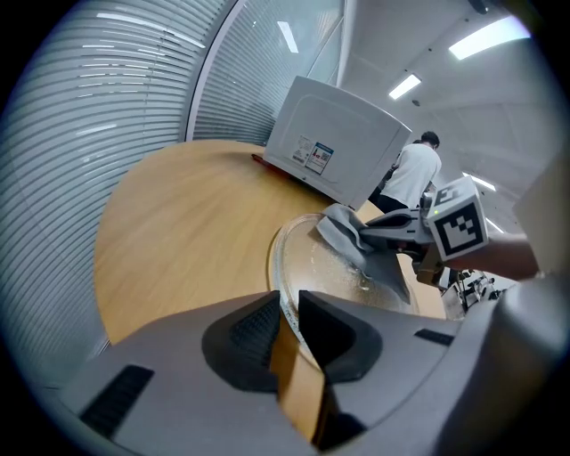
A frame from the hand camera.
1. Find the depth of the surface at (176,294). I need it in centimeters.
7.8 cm
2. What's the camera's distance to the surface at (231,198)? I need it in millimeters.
197 mm
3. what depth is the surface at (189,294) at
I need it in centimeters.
8.3 cm
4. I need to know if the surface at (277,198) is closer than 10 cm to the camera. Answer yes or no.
no
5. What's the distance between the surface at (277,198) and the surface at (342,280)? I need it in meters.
0.182 m
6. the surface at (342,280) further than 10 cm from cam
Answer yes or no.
yes
